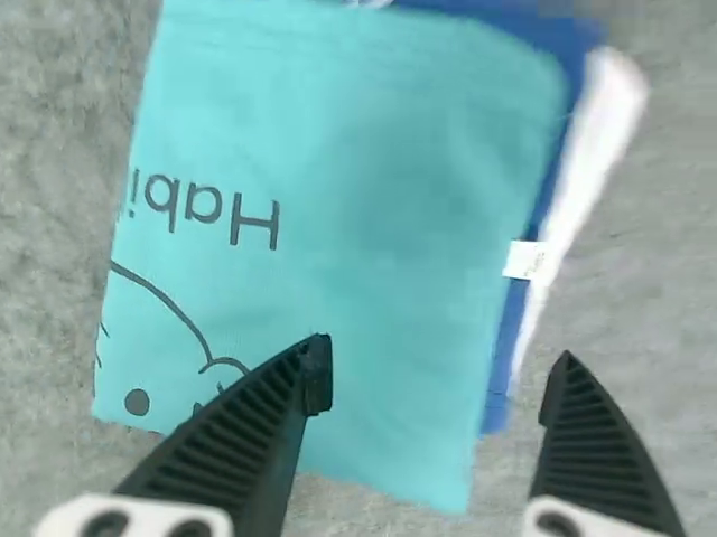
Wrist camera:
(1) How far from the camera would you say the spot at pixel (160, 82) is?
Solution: Around 16.9cm.
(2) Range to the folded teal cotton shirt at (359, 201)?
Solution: About 16.8cm from the camera.
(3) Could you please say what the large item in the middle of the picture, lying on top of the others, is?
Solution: It is a teal piece of folded fabric with dark printed lettering and a line drawing.
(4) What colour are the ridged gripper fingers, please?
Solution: The ridged gripper fingers are black.
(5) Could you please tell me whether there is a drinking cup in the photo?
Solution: No, there is no drinking cup in the photo.
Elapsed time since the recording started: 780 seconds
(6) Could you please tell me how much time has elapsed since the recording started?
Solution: 780 seconds
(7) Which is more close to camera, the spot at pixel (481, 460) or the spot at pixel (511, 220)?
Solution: Should be the spot at pixel (511, 220).
